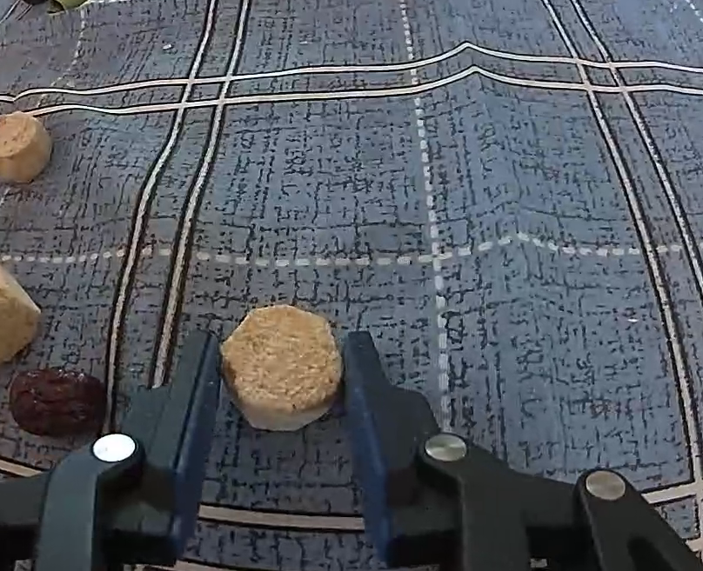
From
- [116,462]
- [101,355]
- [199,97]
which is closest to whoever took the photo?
[116,462]

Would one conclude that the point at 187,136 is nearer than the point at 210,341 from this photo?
No

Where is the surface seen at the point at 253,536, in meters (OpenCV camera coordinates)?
(-0.020, 0.058, 0.113)

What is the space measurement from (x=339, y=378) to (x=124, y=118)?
137 mm

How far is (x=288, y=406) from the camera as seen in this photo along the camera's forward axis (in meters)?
0.115

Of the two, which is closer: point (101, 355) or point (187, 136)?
point (101, 355)

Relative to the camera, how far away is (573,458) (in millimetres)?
115

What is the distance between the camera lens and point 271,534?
0.370 ft

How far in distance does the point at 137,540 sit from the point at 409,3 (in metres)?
0.222

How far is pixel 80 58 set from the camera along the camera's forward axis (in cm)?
21.5

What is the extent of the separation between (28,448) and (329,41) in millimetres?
183

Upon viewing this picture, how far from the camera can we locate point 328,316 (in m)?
0.141

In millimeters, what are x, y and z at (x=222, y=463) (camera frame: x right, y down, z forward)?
(-30, 43, 121)

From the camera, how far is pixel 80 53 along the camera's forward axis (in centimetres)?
21.6

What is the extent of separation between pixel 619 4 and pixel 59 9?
0.294 meters

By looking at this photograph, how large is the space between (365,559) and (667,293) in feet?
0.348

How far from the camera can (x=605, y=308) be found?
0.135 m

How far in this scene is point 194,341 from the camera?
0.376 feet

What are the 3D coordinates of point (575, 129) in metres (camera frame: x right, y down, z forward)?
(0.078, -0.051, 0.168)

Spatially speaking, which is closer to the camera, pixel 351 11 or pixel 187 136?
pixel 187 136

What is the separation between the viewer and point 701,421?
0.116 metres

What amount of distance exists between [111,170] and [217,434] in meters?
0.103

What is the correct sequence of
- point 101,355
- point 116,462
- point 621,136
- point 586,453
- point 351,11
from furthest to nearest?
1. point 351,11
2. point 621,136
3. point 101,355
4. point 586,453
5. point 116,462
